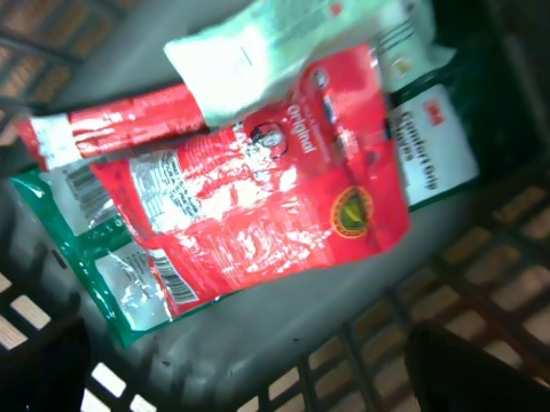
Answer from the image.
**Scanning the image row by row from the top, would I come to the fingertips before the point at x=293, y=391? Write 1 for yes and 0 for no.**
1.

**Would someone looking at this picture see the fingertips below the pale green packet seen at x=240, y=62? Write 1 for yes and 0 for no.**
1.

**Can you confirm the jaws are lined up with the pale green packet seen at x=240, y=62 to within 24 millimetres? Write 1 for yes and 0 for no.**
0

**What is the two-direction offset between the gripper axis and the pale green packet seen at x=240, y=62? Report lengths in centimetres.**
0.2 centimetres to the left / 5.5 centimetres up.

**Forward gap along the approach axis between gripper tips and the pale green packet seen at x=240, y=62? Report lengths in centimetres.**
Around 13.6 centimetres.

